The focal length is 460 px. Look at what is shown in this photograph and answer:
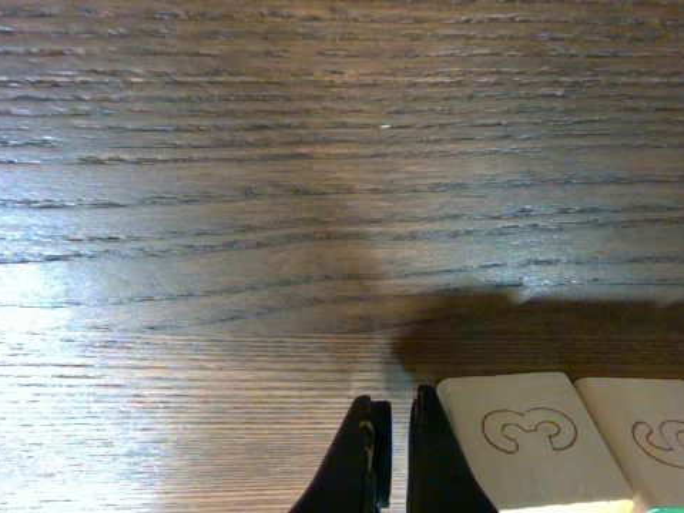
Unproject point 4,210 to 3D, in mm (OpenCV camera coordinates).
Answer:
(-53, -7, 78)

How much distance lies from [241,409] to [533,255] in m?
0.07

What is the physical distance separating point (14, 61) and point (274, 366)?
66 millimetres

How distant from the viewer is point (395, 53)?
2.59 inches

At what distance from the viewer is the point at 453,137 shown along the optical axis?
0.07 meters

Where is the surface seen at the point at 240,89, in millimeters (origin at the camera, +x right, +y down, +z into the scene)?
(-15, -24, 69)

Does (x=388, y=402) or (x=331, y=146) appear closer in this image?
(x=331, y=146)

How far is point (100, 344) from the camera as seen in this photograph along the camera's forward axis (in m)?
0.09

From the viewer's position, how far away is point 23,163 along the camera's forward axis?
75 mm

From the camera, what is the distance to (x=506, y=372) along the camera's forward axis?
0.10m

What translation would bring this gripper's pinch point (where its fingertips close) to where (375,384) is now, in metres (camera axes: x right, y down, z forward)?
(0.000, -0.006, 0.007)

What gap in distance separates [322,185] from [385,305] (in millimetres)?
27

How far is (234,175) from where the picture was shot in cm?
7.5

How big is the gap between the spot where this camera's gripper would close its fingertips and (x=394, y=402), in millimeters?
11

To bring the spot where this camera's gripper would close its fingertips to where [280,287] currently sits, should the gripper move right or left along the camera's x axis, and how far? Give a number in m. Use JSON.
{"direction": "left", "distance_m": 0.019}

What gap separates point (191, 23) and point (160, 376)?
0.07 m

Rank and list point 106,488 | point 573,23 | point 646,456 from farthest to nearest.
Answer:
1. point 106,488
2. point 646,456
3. point 573,23

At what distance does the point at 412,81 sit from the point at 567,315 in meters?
0.06

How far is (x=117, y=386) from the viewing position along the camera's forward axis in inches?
3.95

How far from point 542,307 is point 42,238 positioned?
0.09m

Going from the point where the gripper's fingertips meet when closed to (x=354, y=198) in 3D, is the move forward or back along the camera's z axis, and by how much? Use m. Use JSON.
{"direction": "back", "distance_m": 0.017}

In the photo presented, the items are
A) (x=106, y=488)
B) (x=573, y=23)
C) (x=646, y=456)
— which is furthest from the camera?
(x=106, y=488)

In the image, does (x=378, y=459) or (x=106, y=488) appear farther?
(x=106, y=488)

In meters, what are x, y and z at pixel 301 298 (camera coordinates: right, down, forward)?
(-0.007, 0.008, 0.088)

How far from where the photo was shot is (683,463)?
0.09m

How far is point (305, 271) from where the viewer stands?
85 millimetres

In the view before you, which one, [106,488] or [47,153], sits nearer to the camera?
[47,153]
